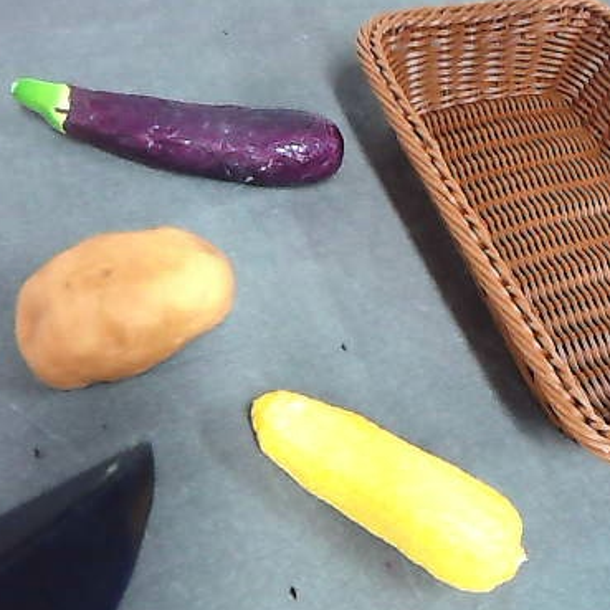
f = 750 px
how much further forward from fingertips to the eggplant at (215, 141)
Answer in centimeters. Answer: 29.6 cm
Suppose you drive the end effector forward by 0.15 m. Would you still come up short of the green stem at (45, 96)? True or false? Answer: true
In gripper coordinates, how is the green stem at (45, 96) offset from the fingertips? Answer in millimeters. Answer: 191 mm to the left / 39 mm up / 295 mm forward
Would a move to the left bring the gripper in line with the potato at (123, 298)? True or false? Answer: true
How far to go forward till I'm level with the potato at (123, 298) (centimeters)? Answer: 18.1 cm
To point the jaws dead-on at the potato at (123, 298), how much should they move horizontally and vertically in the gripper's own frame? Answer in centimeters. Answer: 11.9 cm to the left / 3.3 cm down
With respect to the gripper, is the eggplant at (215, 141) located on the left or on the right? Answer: left
